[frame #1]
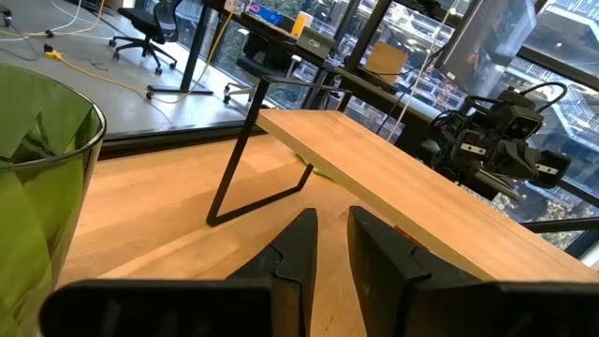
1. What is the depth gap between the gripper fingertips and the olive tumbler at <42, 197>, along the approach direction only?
9 mm
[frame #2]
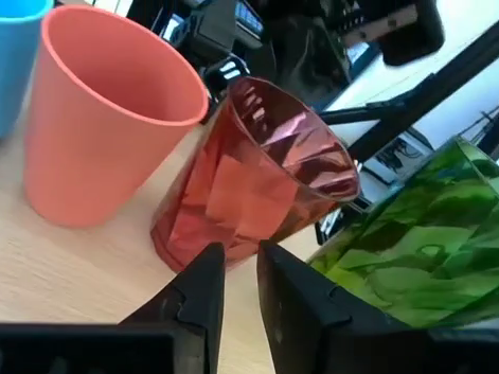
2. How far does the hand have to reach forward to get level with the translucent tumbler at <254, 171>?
57 mm
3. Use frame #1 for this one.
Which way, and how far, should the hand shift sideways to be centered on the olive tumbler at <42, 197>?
left by 111 mm
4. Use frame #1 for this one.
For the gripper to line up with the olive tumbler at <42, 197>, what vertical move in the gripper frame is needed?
up by 6 mm
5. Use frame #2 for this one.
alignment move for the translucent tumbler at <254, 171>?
right by 13 mm and up by 11 mm
